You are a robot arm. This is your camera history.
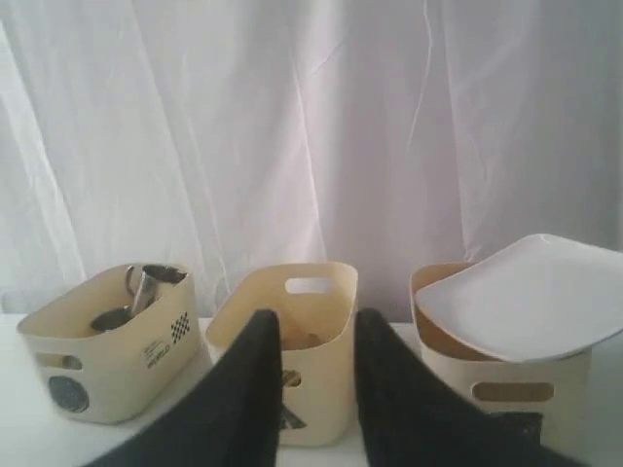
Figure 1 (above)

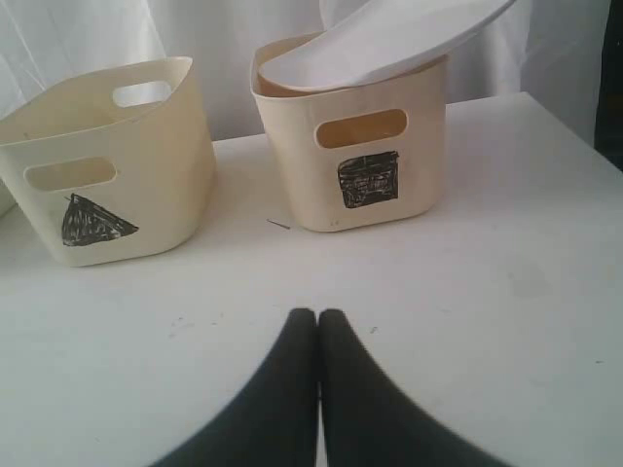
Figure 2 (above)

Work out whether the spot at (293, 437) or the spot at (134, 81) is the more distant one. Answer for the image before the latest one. the spot at (134, 81)
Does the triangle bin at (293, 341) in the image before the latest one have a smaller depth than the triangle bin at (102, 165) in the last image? no
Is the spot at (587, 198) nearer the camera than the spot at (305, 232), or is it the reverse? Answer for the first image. the spot at (587, 198)
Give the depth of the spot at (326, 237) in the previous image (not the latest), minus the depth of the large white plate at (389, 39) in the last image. 43.1 cm
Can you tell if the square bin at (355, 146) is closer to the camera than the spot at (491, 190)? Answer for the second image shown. yes
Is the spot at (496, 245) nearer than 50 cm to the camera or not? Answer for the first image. no
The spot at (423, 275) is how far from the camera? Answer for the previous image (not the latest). approx. 68.6 cm
